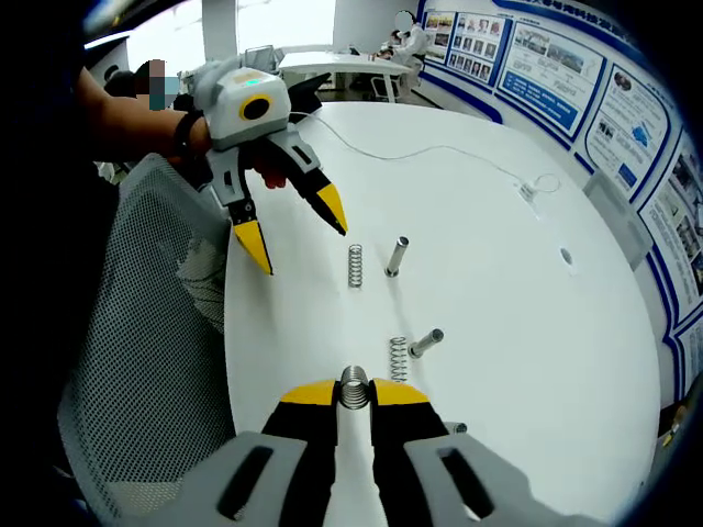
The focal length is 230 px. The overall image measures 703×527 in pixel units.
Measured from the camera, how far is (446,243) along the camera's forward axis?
12.04 inches

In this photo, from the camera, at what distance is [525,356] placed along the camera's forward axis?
223mm

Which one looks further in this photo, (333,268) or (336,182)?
(336,182)

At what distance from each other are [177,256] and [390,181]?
336mm

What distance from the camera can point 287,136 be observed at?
0.631 feet

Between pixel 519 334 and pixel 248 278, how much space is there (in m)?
0.34

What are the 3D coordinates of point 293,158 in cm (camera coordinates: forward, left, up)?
(19.3, 5.8, 10.5)

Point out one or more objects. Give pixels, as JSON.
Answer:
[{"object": "mesh chair", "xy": [144, 331]}]

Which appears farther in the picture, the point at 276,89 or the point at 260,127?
the point at 260,127

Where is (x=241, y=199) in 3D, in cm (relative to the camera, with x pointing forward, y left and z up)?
(17.1, 9.6, 6.0)

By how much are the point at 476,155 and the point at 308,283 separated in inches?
20.64

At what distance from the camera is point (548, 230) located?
362 millimetres

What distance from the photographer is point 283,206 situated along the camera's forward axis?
31.9 cm

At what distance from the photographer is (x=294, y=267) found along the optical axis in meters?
0.27

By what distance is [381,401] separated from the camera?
0.08m

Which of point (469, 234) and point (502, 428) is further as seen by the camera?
point (469, 234)

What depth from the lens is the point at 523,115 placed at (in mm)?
1507

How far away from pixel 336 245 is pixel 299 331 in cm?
11.6
